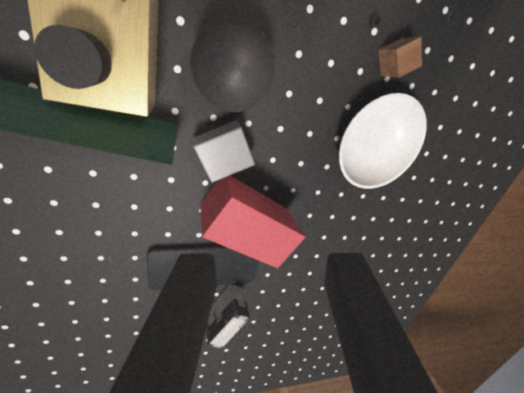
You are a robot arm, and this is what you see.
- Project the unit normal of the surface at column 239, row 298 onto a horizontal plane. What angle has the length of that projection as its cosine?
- approximately 0 deg
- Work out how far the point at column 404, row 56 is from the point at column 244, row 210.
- approximately 21.1cm
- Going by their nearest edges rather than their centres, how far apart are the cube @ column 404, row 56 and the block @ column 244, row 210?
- approximately 18.2cm
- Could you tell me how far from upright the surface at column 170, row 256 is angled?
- approximately 90 deg
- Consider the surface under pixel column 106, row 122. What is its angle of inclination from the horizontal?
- approximately 76 deg
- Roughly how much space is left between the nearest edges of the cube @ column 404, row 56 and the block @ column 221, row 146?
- approximately 16.2cm
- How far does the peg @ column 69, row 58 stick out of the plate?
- approximately 2.3cm
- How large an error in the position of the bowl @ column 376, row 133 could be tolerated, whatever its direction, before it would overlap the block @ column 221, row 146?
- approximately 9.5cm
